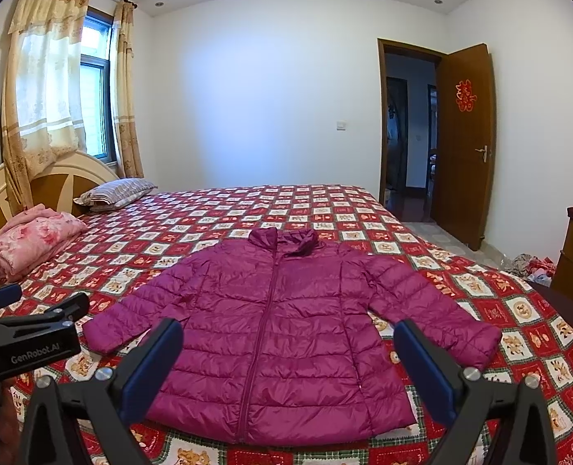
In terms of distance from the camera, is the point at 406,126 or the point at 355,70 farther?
the point at 406,126

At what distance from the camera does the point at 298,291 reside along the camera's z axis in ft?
1.62

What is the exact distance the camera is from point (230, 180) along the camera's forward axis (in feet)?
8.34

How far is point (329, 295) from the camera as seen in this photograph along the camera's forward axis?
476mm

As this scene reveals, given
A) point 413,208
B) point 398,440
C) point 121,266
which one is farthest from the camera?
point 413,208

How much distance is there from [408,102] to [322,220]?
3.98 meters

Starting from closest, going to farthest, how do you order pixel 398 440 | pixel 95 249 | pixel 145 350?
pixel 145 350, pixel 398 440, pixel 95 249

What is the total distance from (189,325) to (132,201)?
1.50 m

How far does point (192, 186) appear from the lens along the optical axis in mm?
2557

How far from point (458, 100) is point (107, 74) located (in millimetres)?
3383

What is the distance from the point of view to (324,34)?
198.3cm

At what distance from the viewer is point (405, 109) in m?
3.66

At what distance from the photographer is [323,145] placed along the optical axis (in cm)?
243.5

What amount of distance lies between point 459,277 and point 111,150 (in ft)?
8.32

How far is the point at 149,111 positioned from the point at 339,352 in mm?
2838

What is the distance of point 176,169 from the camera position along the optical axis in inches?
97.67

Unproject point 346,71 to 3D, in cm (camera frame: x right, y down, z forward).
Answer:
(60.6, -164.5, 213.8)

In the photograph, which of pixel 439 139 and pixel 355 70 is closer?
pixel 355 70

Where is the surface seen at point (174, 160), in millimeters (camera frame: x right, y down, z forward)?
(-1190, -785, 2442)

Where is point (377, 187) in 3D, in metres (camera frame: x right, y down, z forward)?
(0.978, -0.494, 2.582)

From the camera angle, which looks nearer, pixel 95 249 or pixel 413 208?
pixel 95 249

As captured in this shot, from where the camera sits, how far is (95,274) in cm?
62.1

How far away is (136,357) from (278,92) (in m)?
2.60
